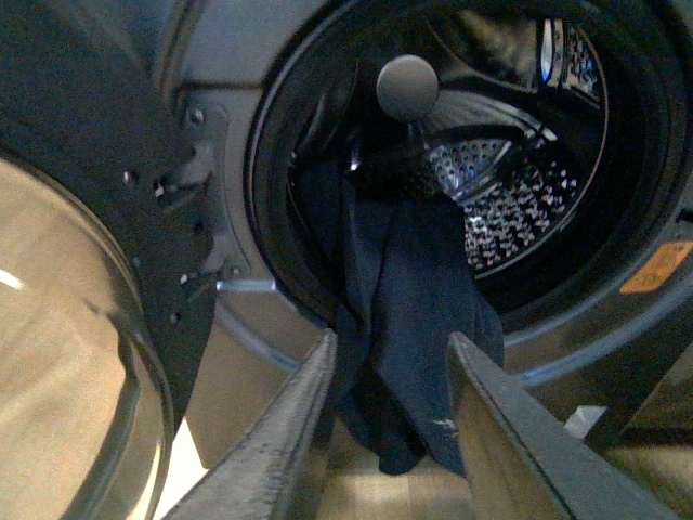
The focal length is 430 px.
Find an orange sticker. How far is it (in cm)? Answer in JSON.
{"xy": [672, 254], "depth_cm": 40.7}
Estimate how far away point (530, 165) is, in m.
0.76
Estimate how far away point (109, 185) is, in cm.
24.8
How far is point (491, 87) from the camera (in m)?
0.74
